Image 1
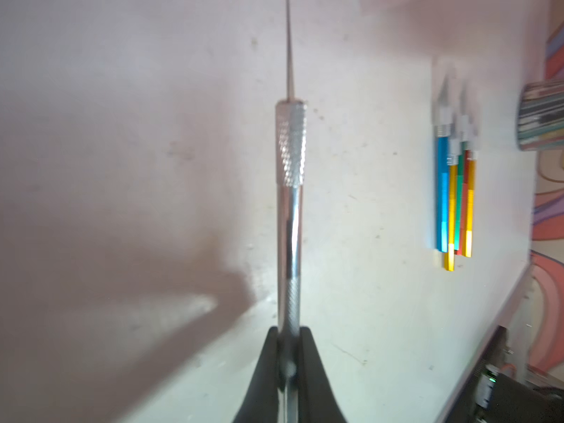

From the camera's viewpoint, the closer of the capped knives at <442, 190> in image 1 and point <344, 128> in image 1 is point <344, 128> in image 1.
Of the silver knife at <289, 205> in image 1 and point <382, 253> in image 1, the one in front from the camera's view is the silver knife at <289, 205> in image 1.
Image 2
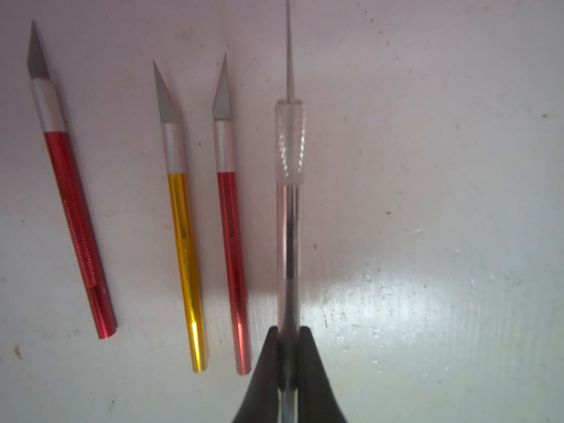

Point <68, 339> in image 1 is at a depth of 7 cm.
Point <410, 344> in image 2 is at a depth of 12 cm.
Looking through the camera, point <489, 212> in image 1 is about 28 cm away.
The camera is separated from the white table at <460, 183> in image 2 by 10 cm.
